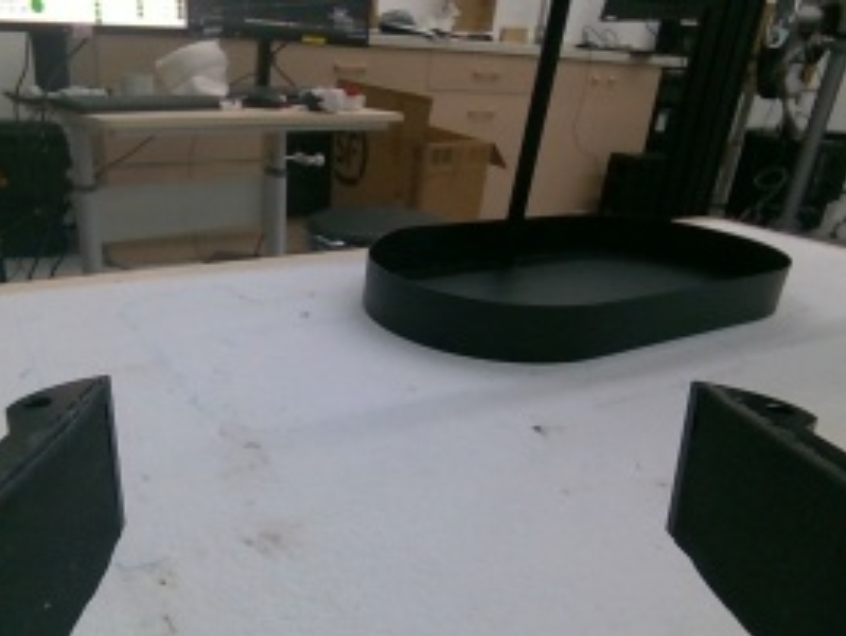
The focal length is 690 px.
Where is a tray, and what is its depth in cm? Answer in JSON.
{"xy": [624, 300], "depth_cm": 34.4}
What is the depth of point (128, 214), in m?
1.963
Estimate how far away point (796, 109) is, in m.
2.561
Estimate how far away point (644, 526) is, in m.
0.231
